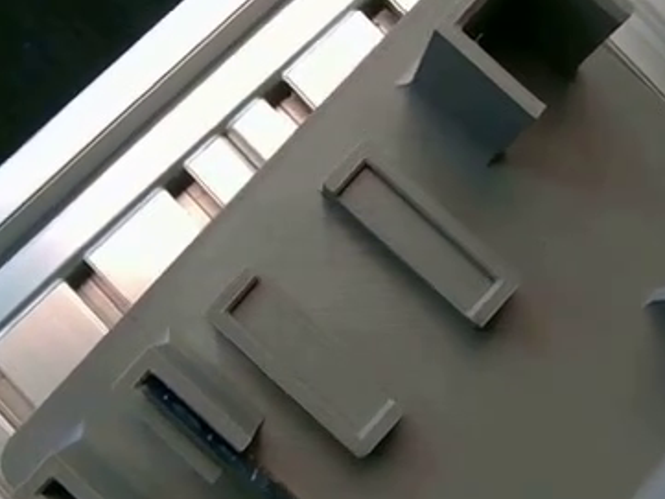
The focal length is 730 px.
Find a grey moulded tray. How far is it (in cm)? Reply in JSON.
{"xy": [380, 197], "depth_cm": 19.9}
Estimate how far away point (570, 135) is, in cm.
21.0
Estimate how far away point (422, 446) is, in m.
0.20
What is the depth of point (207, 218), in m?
0.22
